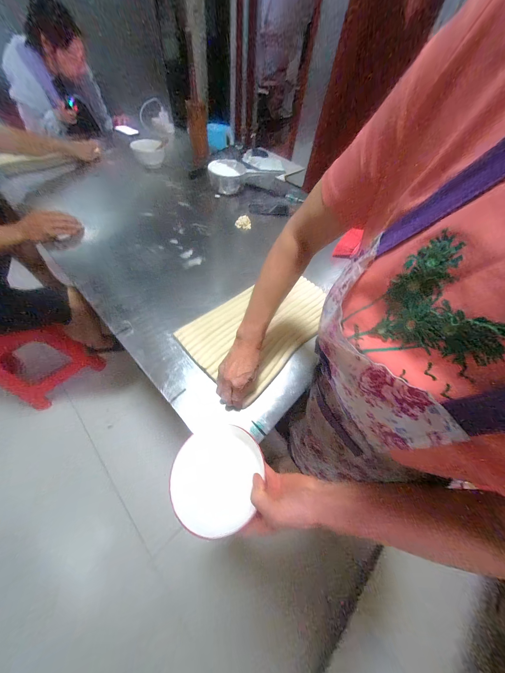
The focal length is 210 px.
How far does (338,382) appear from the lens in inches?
10.17

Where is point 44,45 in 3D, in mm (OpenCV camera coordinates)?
(-1068, -1500, 1092)

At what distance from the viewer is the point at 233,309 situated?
57.8 cm

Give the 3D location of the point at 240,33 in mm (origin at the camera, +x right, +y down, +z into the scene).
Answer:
(-72, -1898, 1327)

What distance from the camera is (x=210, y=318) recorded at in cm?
55.6

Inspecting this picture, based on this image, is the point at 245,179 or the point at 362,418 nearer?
the point at 362,418

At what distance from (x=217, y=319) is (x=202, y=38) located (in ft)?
4.253

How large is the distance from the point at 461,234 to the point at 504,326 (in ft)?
0.224

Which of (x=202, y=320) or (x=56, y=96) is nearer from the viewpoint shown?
(x=202, y=320)

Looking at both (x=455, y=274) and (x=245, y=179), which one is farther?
(x=245, y=179)

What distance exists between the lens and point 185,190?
2.998 feet

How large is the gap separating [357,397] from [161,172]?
1420mm

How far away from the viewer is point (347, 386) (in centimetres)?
23.7

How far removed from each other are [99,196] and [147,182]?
273 millimetres

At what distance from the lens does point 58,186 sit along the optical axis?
108.4 cm

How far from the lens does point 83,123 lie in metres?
1.309

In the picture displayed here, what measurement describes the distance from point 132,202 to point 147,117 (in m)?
0.602

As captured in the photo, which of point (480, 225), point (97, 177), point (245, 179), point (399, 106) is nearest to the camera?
point (480, 225)

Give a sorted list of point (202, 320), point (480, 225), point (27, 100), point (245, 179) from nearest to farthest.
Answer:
1. point (480, 225)
2. point (202, 320)
3. point (245, 179)
4. point (27, 100)

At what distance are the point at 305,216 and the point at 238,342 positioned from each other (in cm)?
23.9

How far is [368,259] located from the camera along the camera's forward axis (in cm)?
21.3

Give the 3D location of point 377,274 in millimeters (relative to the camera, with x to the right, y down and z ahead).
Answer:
(124, -62, 210)

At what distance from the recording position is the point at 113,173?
3.693 feet
